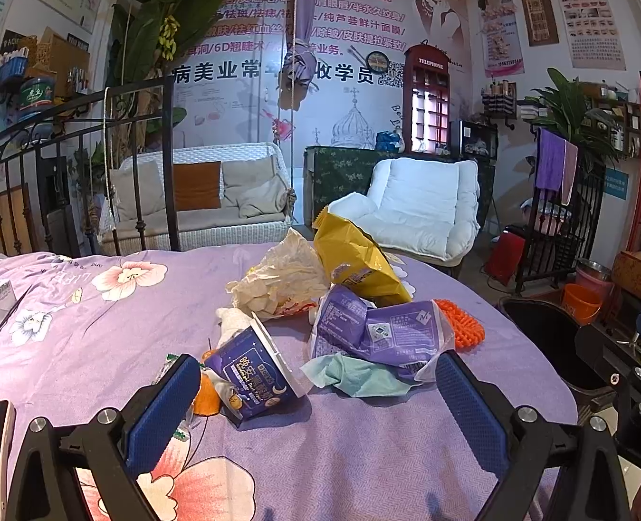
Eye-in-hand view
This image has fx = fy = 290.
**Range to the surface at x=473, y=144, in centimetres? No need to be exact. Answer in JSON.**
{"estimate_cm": 259}

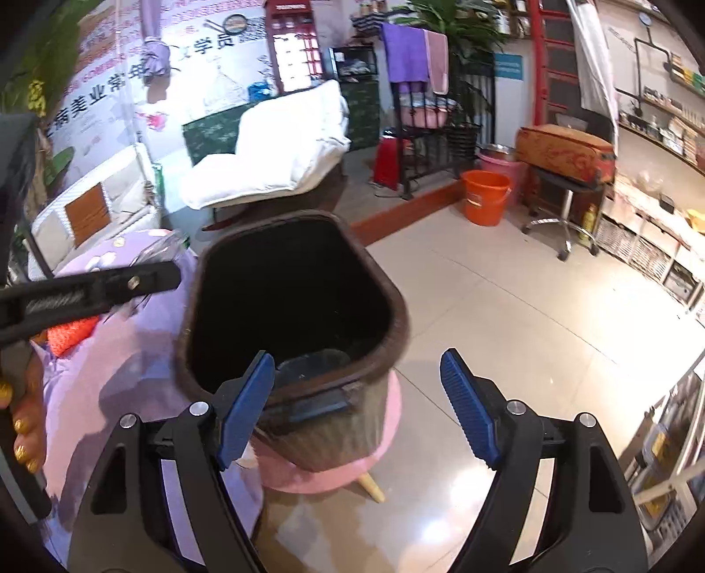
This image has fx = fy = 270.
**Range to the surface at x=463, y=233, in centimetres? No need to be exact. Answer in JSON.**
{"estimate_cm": 139}

